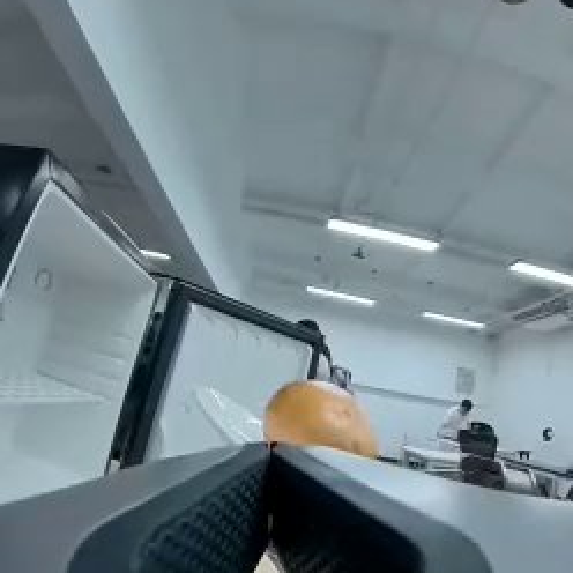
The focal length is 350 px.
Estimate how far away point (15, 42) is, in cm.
224.2
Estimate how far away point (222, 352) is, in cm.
71.5
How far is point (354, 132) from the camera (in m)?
3.283
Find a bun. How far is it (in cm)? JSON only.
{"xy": [315, 417], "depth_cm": 20.8}
